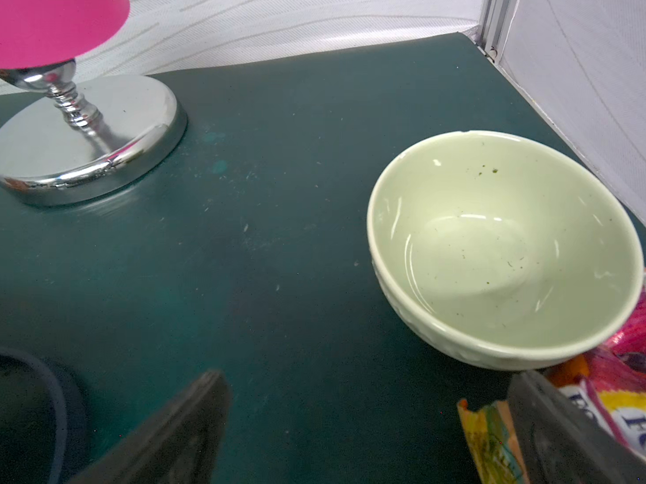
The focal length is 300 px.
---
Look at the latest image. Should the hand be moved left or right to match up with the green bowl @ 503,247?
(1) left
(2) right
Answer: (2)
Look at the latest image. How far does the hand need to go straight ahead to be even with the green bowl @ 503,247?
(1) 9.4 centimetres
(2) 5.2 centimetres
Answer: (1)
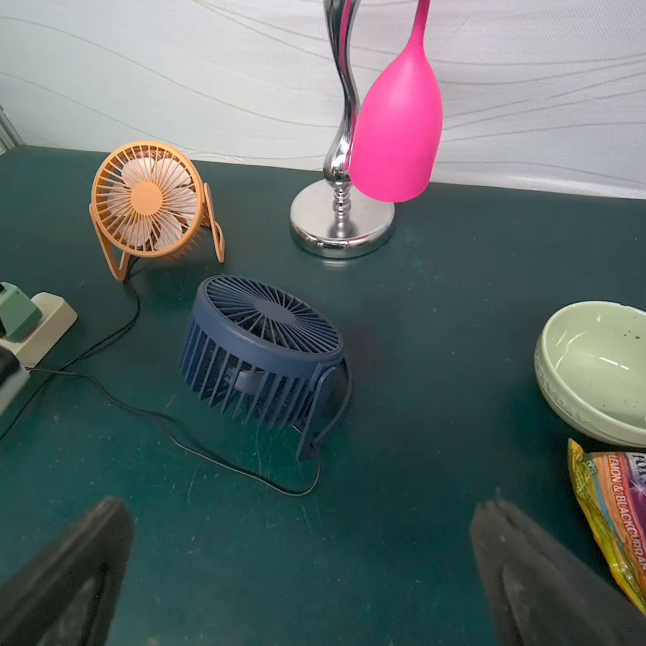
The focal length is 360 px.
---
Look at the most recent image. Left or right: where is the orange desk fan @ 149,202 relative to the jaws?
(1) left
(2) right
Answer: (1)
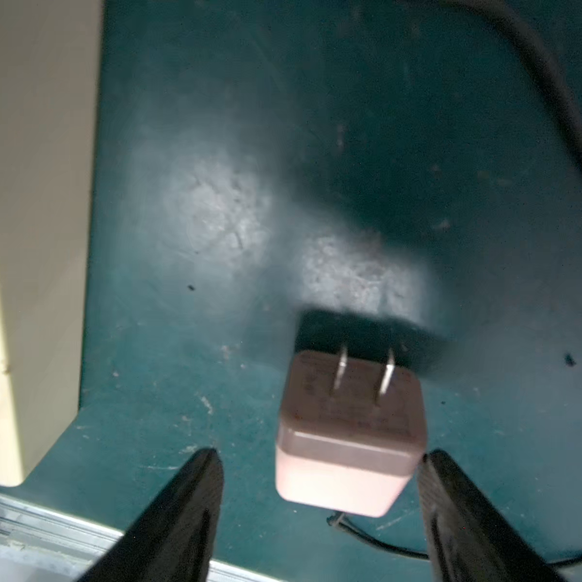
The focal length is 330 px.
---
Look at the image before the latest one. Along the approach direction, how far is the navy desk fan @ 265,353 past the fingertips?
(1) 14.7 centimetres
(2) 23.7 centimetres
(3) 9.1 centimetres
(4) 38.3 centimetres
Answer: (1)
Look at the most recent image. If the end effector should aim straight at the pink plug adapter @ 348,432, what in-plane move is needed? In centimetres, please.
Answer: Right 0.9 centimetres, up 1.6 centimetres
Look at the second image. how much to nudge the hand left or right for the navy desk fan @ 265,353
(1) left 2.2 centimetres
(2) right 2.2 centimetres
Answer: (1)
